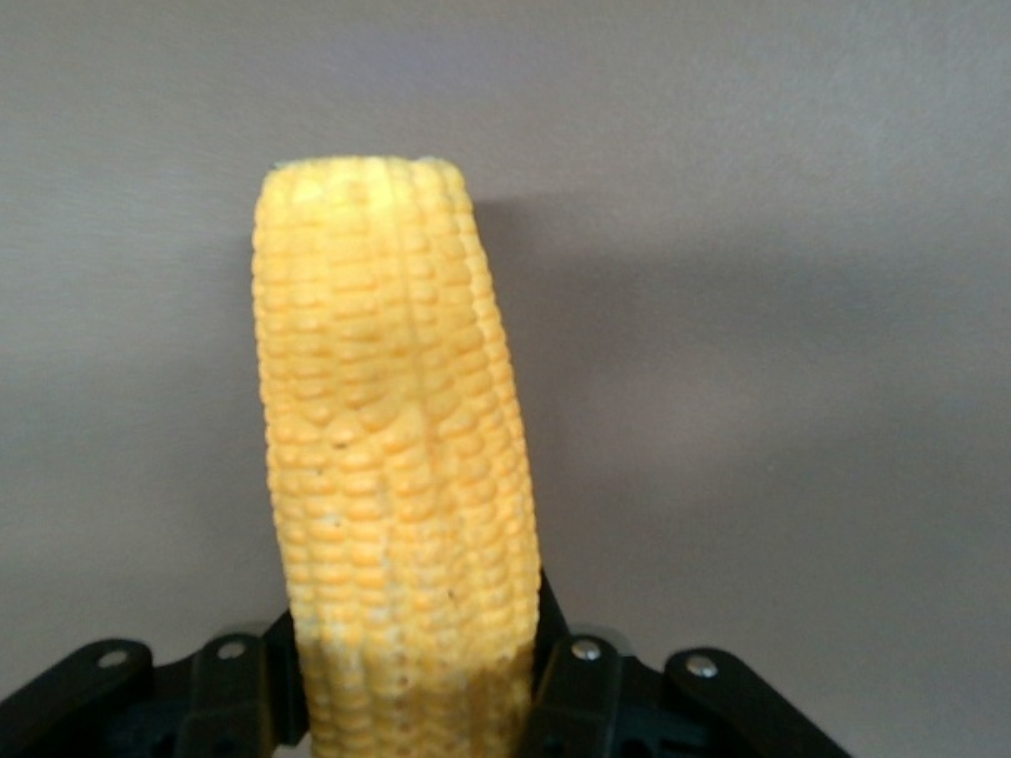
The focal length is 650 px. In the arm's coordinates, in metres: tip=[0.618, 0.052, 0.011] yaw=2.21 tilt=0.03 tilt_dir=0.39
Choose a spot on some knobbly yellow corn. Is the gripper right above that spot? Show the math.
Knobbly yellow corn: pixel (398, 470)
Spot straight below the gripper: (439, 595)
Error right in the picture ≈ -0.003 m
Error up in the picture ≈ 0.047 m
Picture right, in the arm's axes = (cos(yaw), sin(yaw)) = (cos(2.21), sin(2.21)) = (-0.597, 0.803)
Picture up, in the arm's axes = (-sin(yaw), cos(yaw)) = (-0.803, -0.597)
Move = error right × picture right + error up × picture up = -0.003 × (-0.597, 0.803) + 0.047 × (-0.803, -0.597) = (-0.036, -0.030) m
Target = tip + move = (0.618, 0.052) + (-0.036, -0.030) = (0.582, 0.022) m
Distance to move = √((-0.036)² + (-0.030)²) = 0.047 m
Lined up (within 0.02 m)? 0.047 ≥ 0.02, so no
